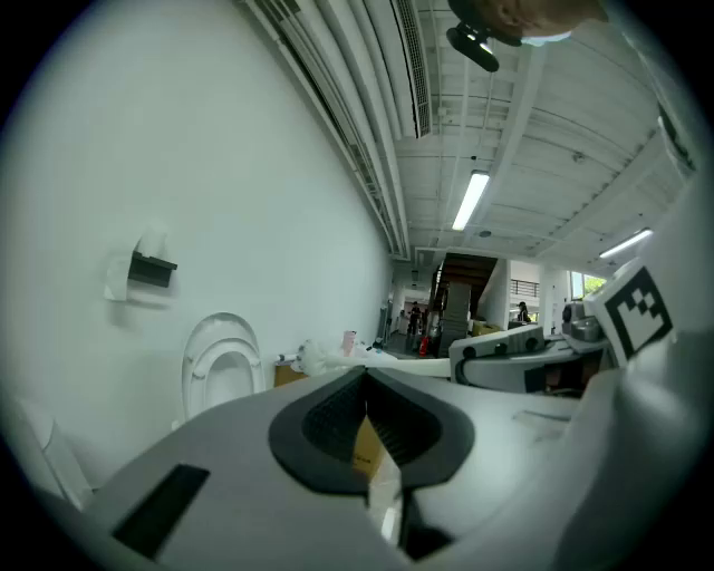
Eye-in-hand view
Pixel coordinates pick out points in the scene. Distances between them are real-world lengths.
Operator: How long would a straight line from pixel <408, 264> to pixel <499, 297> be? Round it. Spell it out.
Robot: two hundred fifty-three centimetres
Operator: How long would a straight line from pixel <399, 292> to pixel <413, 347> be? Round it. Spell it out.
Robot: one hundred fifty-seven centimetres
Operator: How long would a straight line from pixel <367, 298> to pixel <260, 300> be? Round it. Spell it out.
Robot: two hundred six centimetres
Operator: Which one is closer to the lens, pixel <413, 347> or pixel <260, 300>, in this image?
Robot: pixel <260, 300>
Operator: how far past pixel <367, 298> is pixel <399, 292>, depth-wise
Round it. Spell it out.
Robot: one hundred ninety centimetres
